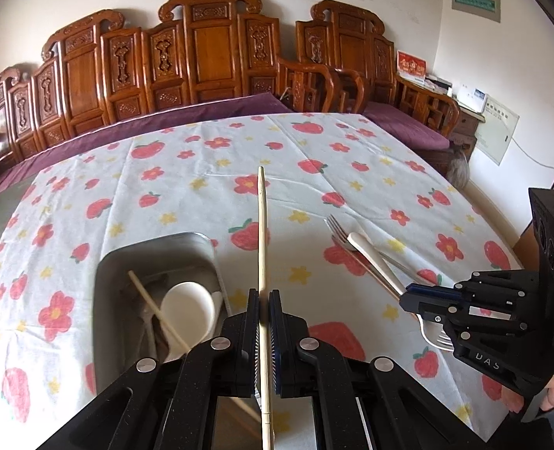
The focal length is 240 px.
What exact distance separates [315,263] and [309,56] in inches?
50.60

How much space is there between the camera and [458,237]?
324mm

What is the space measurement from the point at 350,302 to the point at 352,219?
5.22 inches

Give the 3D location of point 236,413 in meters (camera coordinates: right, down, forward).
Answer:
(-0.032, 0.157, 0.153)

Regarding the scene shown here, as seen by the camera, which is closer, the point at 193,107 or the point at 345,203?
the point at 345,203

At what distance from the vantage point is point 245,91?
1.10 m

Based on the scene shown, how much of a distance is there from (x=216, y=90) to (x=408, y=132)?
93.7 centimetres

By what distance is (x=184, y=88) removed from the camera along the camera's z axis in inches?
38.97

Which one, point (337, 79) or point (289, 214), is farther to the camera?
point (337, 79)

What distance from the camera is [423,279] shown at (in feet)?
0.86

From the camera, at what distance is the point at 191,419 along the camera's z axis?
0.04 meters

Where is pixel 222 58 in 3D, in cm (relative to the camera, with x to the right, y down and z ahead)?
(-25.9, -84.0, 97.0)

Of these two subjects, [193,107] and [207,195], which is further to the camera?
[193,107]

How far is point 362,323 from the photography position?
22.1 centimetres

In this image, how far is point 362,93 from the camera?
0.72 meters

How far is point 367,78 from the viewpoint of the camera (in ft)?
4.00

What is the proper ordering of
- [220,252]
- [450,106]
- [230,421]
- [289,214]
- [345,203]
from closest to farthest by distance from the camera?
[230,421] < [220,252] < [289,214] < [345,203] < [450,106]

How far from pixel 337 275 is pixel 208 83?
115.2 cm

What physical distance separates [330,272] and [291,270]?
4.5 cm

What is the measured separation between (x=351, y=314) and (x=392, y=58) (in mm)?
1695

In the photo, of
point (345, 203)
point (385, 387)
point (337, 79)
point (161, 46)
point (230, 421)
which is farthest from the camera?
point (161, 46)

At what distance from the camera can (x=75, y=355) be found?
157 mm

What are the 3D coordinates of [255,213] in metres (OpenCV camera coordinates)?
(-0.029, -0.016, 0.327)
